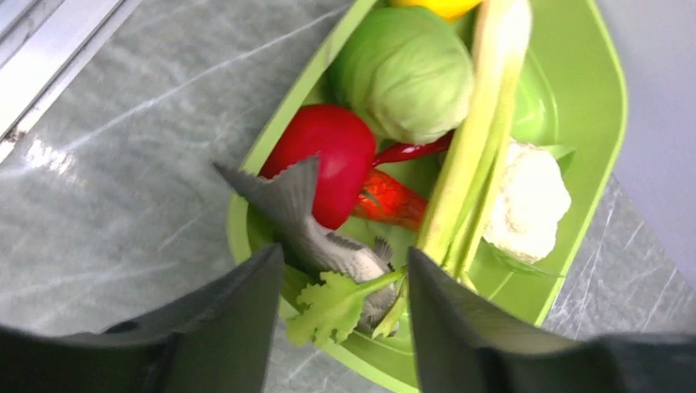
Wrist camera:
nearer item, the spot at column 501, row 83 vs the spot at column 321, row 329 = the spot at column 321, row 329
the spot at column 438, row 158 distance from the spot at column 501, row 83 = 8.0 centimetres
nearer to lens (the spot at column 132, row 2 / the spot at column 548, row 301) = the spot at column 132, row 2
